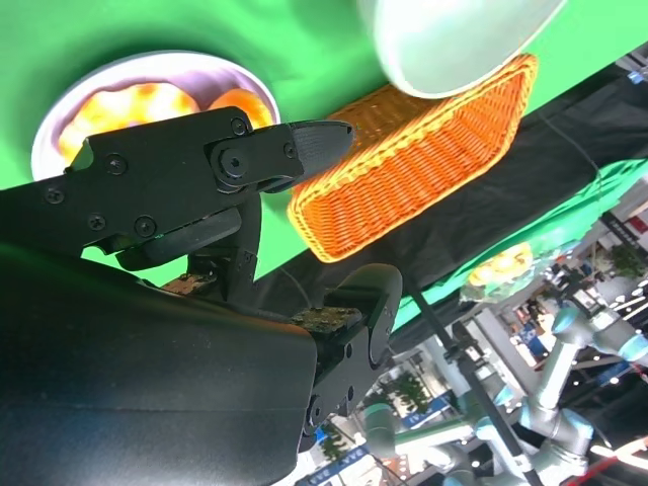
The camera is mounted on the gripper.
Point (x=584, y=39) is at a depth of 585 millimeters.
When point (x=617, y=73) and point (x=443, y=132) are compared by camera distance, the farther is point (x=617, y=73).
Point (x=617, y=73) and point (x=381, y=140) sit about 1001 millimeters from each other.
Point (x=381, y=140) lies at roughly 373 millimeters from the camera.
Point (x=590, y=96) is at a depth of 1000 millimeters.
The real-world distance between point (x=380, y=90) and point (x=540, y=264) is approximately 837 millimeters.
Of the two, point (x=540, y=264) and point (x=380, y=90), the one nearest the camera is point (x=380, y=90).
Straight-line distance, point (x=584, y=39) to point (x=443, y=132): 272 millimeters.
